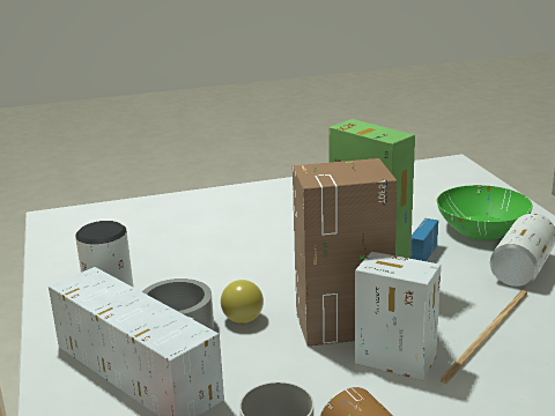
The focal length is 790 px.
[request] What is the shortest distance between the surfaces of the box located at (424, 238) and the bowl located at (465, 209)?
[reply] 2 centimetres
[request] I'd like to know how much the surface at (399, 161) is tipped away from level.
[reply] 90 deg
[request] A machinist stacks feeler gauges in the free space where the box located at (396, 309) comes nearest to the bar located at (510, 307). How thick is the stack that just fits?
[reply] 2 centimetres
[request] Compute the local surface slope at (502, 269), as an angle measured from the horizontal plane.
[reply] 90 deg
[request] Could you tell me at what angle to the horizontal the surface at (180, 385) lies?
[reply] 90 deg
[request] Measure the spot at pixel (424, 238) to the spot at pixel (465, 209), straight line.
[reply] 19 centimetres
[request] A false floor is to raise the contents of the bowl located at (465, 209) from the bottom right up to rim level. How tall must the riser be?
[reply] 4 centimetres
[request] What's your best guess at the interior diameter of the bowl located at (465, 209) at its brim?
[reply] 14 centimetres
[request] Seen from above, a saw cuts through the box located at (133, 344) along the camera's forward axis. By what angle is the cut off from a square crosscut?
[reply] 44 deg
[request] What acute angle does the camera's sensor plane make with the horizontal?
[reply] 66 deg
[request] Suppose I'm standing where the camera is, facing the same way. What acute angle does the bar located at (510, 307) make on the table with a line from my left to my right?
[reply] 53 deg
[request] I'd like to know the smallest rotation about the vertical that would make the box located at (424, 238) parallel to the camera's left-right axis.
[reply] 63 deg
